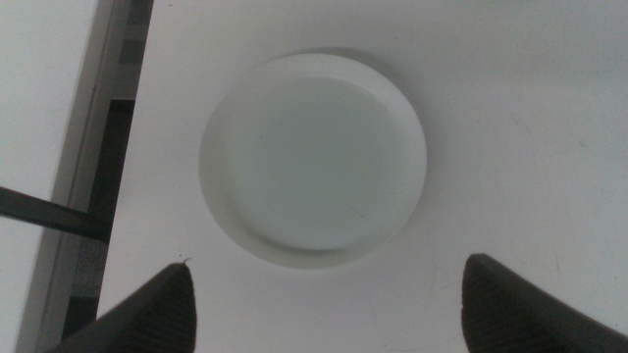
- How far in the gripper's pointing direction does the white bowl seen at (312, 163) lie beyond the fingertips?
[1] 0.25 m
[2] 0.51 m
- 1
- The dark strip seen at (23, 207): how far in front of the fingers, along the direction the hand points?
[1] 0.28 m
[2] 0.11 m
[3] 0.17 m
[4] 0.45 m
- 3
- Where's the dark strip seen at (23, 207) relative to the claw, left or right?
[1] right
[2] left
- 2
